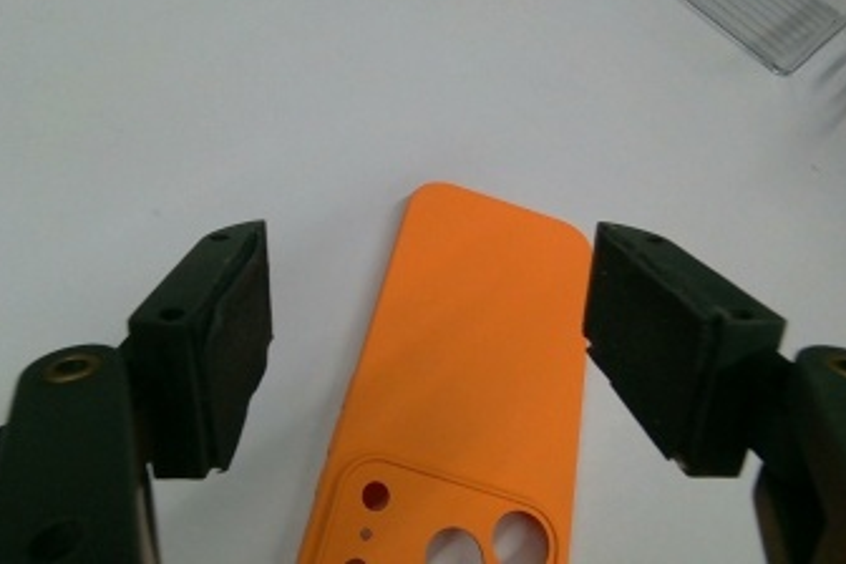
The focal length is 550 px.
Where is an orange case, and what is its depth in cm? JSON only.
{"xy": [451, 449], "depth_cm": 16.6}
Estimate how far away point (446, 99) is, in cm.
25.1
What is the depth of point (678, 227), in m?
0.242
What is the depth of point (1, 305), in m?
0.172
